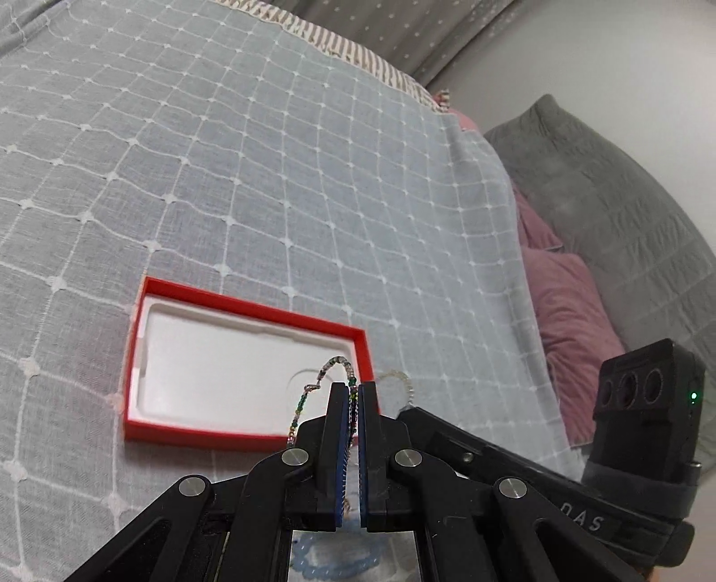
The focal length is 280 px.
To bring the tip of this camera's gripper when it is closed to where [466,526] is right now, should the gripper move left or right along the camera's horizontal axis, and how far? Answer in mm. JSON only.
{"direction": "right", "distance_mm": 23}

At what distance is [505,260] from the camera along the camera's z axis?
2.183 feet

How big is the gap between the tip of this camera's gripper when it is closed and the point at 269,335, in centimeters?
12.8

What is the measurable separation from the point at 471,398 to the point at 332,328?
0.259m

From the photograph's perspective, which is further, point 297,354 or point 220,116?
point 220,116

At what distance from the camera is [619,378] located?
150 mm

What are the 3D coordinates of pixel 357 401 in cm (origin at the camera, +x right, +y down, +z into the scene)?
(0.0, 3.4, 10.9)

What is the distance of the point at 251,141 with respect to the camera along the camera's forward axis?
44.3 centimetres

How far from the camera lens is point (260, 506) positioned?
2.38 inches

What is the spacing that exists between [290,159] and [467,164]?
0.468 metres

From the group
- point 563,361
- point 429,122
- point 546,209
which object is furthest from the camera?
point 546,209

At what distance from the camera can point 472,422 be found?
39.0 centimetres

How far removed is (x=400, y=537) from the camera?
0.237m

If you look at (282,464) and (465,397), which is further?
(465,397)

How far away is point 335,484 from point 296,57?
0.803 m

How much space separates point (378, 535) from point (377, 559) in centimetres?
2.3

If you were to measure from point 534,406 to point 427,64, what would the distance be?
2268 millimetres

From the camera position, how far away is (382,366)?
14.01 inches

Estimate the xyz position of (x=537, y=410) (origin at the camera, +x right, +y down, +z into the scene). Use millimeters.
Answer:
(328, 201, 517)

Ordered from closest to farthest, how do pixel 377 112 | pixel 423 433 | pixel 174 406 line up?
pixel 423 433 → pixel 174 406 → pixel 377 112

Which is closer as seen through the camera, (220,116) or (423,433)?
(423,433)

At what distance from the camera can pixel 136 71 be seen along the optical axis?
35.6 centimetres

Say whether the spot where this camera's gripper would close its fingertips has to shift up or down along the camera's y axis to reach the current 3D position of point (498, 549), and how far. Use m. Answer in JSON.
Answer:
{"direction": "down", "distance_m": 0.021}

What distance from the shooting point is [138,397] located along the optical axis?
0.153 metres

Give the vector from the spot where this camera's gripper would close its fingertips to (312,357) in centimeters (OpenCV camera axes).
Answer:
(-3.7, 1.0, 12.6)

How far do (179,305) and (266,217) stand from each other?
0.201 metres

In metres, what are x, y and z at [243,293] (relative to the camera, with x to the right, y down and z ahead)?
(-0.106, -0.006, 0.289)
